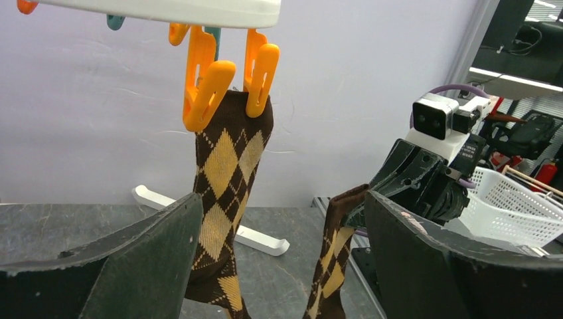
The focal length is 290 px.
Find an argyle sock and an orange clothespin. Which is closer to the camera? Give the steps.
Argyle sock: at (231, 142), depth ≈ 21.3 cm
Orange clothespin: at (263, 51), depth ≈ 18.7 cm
Comparison: 18.7 < 21.3
Closer to the camera: orange clothespin
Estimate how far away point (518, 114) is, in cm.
353.3
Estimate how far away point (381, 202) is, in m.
0.120
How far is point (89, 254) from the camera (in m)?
0.071
